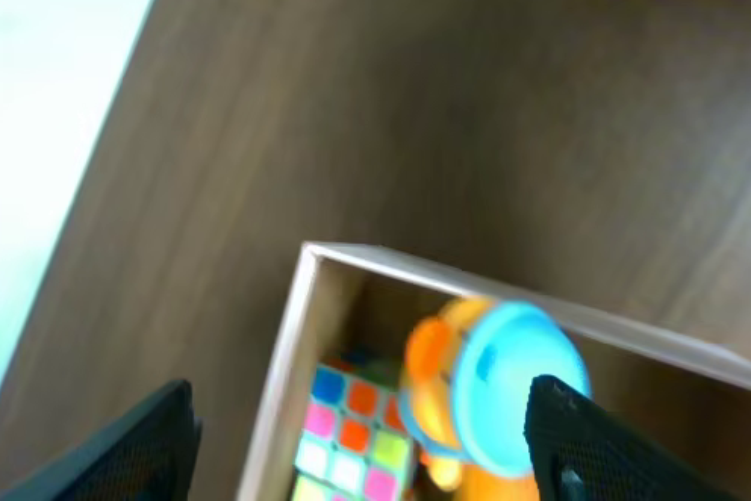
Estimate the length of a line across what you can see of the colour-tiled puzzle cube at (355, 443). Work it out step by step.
Real span ≈ 5.7 cm
Endpoints: (303, 431), (412, 457)
Apparent span = √((412 − 303)² + (457 − 431)²) = 112 px
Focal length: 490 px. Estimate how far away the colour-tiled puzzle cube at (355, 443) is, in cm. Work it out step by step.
Depth = focal length × real span ÷ apparent span = 490 × 5.7 ÷ 112 = 24.9 cm
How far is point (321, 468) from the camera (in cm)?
24.7
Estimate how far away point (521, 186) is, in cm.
27.7
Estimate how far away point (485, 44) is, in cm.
28.8
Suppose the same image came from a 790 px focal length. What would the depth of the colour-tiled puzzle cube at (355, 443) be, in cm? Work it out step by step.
Depth = focal length × real span ÷ apparent span = 790 × 5.7 ÷ 112 = 40.2 cm
